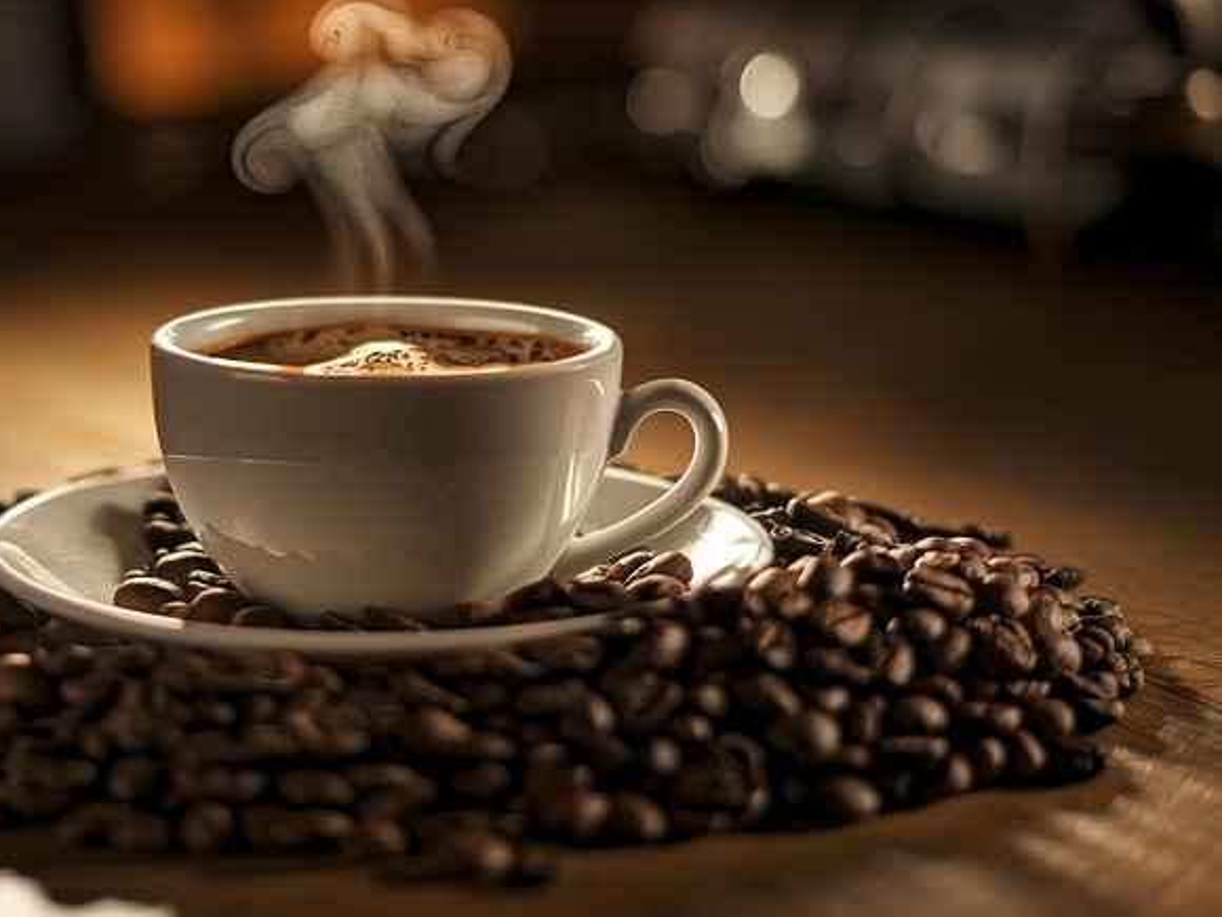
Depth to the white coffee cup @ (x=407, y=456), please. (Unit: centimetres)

Around 47.8 centimetres

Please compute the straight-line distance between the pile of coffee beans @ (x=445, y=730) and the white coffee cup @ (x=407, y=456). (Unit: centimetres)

Around 5.9 centimetres

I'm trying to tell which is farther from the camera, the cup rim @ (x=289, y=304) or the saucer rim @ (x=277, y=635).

The cup rim

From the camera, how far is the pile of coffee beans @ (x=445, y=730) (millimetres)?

Around 441 millimetres

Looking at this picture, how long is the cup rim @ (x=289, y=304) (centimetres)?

Around 9.1 centimetres

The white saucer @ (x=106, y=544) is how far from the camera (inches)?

Around 21.3 inches

